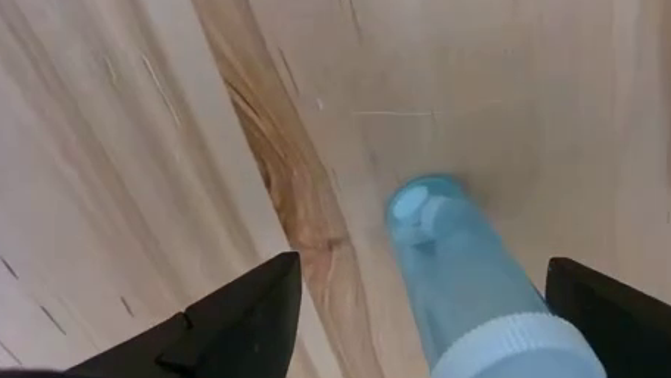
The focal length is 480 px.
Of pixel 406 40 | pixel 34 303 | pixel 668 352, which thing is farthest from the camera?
pixel 34 303

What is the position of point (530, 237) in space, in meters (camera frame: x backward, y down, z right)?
(-0.135, 0.014, 0.058)

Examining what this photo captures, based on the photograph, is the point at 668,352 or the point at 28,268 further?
the point at 28,268

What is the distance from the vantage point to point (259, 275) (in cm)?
9.5

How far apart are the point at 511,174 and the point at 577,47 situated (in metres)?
0.036

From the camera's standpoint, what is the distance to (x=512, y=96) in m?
0.116

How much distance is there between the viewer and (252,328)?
8.2 centimetres

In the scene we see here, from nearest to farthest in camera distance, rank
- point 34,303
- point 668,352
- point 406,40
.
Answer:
point 668,352 < point 406,40 < point 34,303

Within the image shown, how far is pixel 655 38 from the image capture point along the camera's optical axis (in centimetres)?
11.2

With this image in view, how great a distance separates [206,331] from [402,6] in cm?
7.8

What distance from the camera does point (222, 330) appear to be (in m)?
0.072

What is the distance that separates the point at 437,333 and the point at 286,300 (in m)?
0.033

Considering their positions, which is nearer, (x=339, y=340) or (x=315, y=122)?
(x=315, y=122)

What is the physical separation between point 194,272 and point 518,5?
0.348ft

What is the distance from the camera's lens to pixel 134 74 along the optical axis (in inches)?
4.28

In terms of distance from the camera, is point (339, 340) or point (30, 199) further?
point (339, 340)

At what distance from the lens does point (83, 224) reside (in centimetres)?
12.3

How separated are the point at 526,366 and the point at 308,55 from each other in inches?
3.07

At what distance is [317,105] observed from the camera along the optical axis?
0.114 meters

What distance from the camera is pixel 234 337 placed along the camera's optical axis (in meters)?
0.075

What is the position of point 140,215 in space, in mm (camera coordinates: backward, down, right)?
(-124, 7, -48)

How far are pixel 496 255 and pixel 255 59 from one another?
68mm

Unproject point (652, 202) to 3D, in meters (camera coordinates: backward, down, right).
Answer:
(-0.133, 0.004, 0.095)
